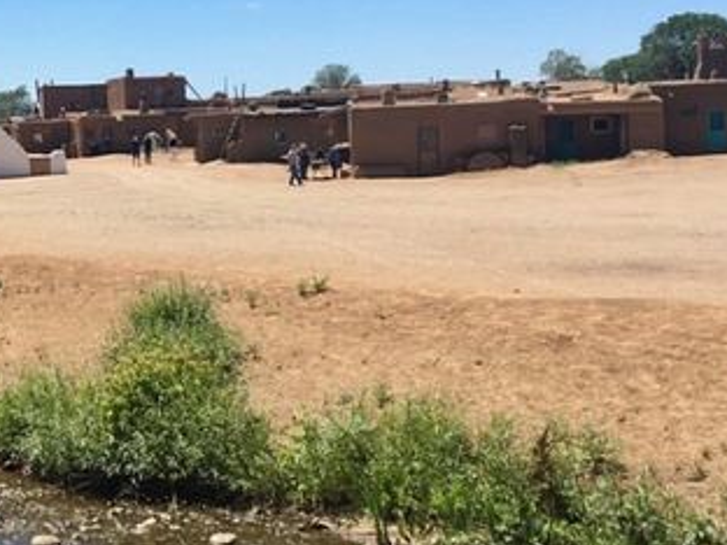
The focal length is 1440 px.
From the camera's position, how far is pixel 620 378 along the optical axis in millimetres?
19035

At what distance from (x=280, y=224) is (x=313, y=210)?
4573mm

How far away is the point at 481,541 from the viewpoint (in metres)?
14.6

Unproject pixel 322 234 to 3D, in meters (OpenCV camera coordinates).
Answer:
(-1.01, -0.93, 35.09)

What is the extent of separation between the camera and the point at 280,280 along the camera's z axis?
25.0 metres

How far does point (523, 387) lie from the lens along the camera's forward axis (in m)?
19.3

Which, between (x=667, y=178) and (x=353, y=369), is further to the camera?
(x=667, y=178)

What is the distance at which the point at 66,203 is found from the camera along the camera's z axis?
1820 inches

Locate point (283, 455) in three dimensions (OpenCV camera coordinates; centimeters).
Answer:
(-96, 216, 1703)

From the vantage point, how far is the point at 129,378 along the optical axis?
17.8 m

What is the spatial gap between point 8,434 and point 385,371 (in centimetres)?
536

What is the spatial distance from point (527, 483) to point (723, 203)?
28379 millimetres

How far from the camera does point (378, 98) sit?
2924 inches

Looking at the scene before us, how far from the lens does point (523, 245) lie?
1249 inches

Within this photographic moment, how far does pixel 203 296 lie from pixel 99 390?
4.90 meters

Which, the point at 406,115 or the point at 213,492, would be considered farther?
the point at 406,115

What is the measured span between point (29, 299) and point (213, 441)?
9341 mm

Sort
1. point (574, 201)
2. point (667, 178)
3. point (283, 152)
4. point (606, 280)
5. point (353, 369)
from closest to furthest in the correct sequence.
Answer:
1. point (353, 369)
2. point (606, 280)
3. point (574, 201)
4. point (667, 178)
5. point (283, 152)

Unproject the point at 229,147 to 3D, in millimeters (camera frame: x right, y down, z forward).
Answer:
(-6245, -5806, 66676)

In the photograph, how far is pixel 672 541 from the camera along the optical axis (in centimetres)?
1404

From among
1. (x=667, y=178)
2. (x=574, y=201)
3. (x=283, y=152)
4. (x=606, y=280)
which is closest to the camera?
(x=606, y=280)

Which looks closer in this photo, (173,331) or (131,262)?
(173,331)

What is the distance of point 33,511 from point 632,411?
7.37 meters
